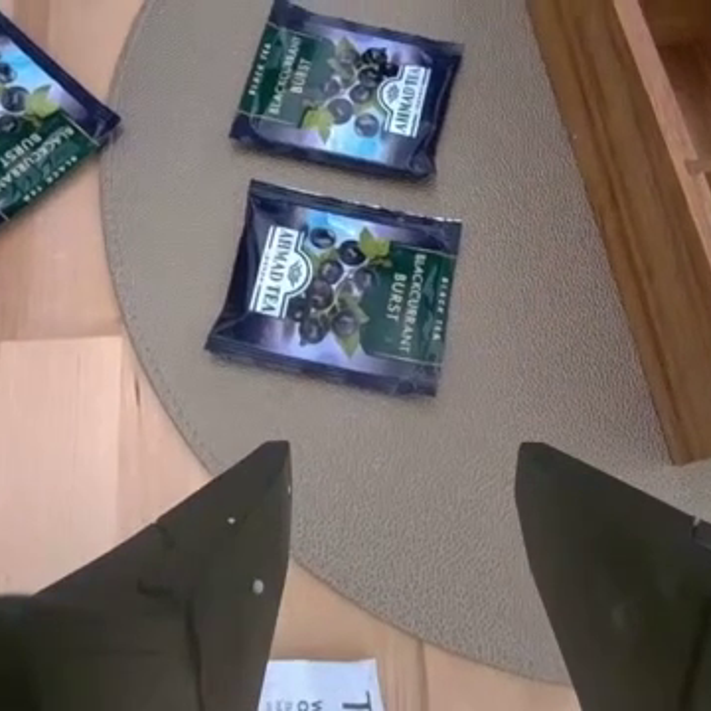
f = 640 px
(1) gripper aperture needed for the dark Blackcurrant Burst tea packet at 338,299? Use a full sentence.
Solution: A gripper closing on the dark Blackcurrant Burst tea packet at 338,299 needs an opening of about 73 millimetres.
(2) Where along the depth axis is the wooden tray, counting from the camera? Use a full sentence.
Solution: The image puts the wooden tray at a depth of 246 millimetres.
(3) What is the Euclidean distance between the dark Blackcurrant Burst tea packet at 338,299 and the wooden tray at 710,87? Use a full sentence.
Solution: In the real scene, the dark Blackcurrant Burst tea packet at 338,299 and the wooden tray at 710,87 are separated by 169 millimetres, point to point.
